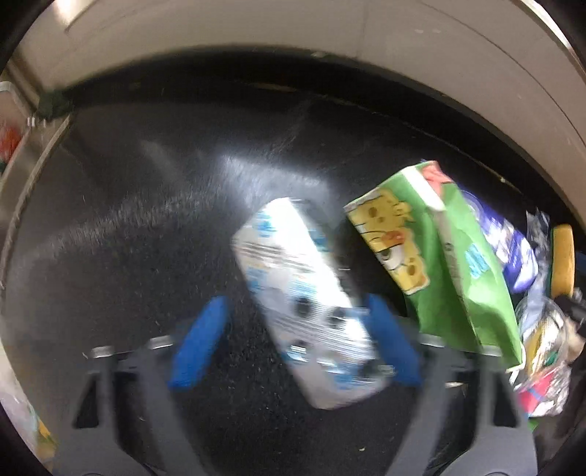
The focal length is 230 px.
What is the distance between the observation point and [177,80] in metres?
0.18

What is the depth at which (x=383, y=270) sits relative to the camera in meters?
0.12

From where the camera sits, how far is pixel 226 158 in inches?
5.54

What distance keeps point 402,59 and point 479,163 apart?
0.376ft

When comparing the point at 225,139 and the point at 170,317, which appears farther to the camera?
the point at 225,139

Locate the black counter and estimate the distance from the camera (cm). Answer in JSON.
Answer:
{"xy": [147, 219], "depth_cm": 12.7}

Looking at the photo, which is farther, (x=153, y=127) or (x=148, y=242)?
(x=153, y=127)

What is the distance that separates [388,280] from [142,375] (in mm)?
123

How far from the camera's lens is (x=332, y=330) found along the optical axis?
88mm

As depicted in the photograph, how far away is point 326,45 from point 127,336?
25.4cm

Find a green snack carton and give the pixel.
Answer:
(449, 262)

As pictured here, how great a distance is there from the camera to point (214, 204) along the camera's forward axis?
0.13 metres

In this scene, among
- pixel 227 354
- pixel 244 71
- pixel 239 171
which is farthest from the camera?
pixel 244 71

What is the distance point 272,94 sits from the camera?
163 millimetres

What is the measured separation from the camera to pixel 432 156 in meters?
0.14

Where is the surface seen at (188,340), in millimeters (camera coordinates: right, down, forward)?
(-39, 38, 71)

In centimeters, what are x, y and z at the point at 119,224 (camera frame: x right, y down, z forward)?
(-12.6, -1.0, 12.7)

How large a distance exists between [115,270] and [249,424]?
12.9 centimetres

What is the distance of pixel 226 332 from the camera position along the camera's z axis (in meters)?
0.11
